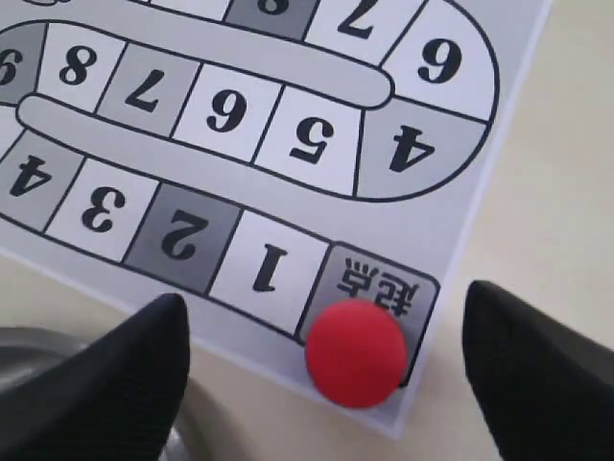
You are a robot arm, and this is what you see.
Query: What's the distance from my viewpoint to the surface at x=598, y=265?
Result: About 204 mm.
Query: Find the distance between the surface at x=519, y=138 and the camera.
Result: About 221 mm.
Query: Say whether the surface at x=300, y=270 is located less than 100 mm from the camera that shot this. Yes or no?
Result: No.
